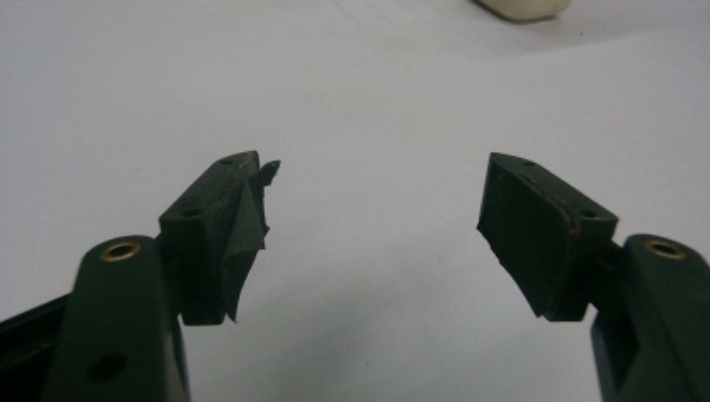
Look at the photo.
Please tell me the depth of pixel (240, 32) as seen from the camera. I need it in cm. Round it. Leave out the unit.
27
How far does the camera sit from pixel (452, 190) (cm)? Round it. Leave out the unit.
19
what is distance between pixel (240, 32) and pixel (605, 56)
I need it in cm. Round it. Leave out the unit.
31
Which is the closer of the two, pixel (305, 376) or pixel (252, 123)?
pixel (305, 376)
Does pixel (483, 158) sit beyond the 30 centimetres mark from the camera? Return a boolean.
False
Find the distance between pixel (483, 158) and pixel (452, 190). I need it in cm. Round it. Leave out the unit.
3
